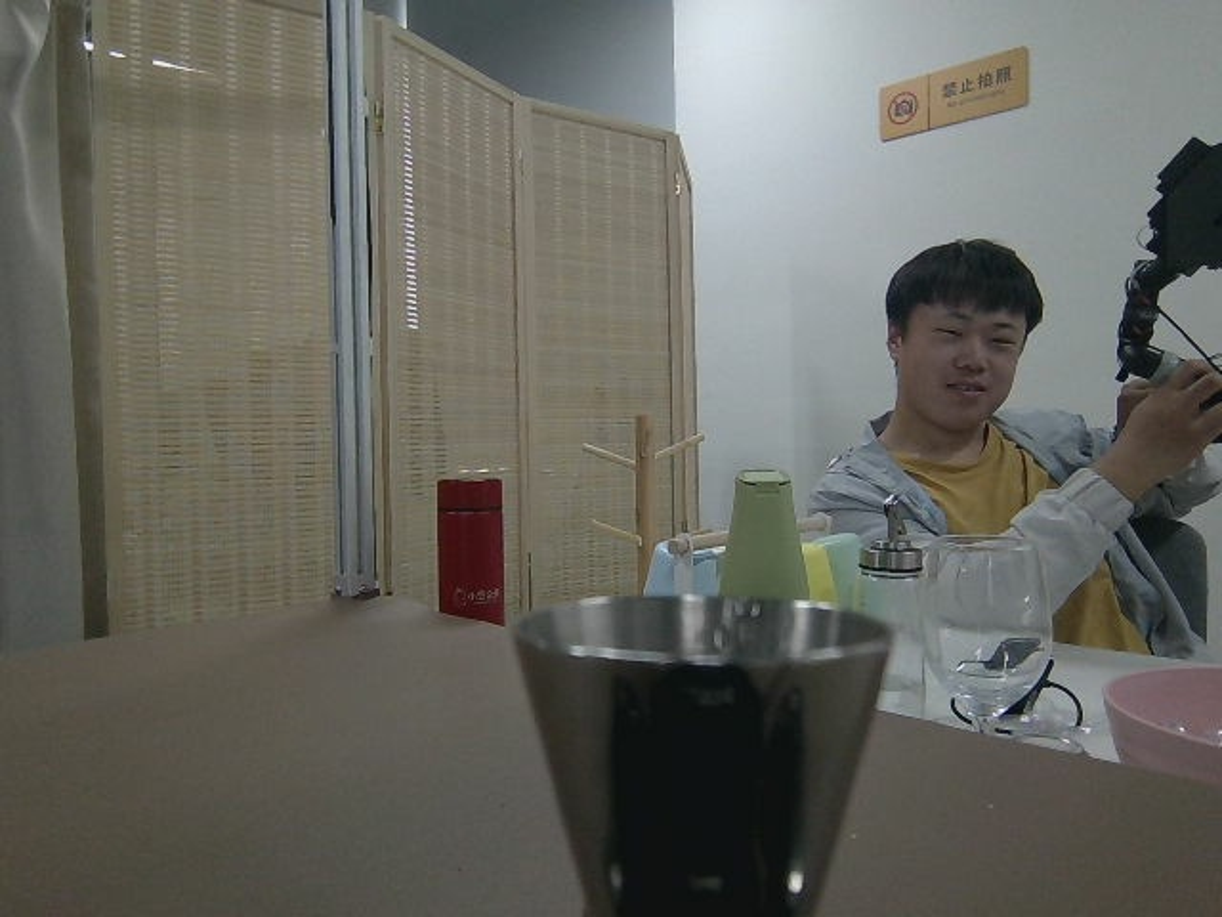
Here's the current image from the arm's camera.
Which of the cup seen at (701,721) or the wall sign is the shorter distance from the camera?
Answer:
the cup
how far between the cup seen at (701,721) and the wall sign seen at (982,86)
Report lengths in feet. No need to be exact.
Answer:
8 feet
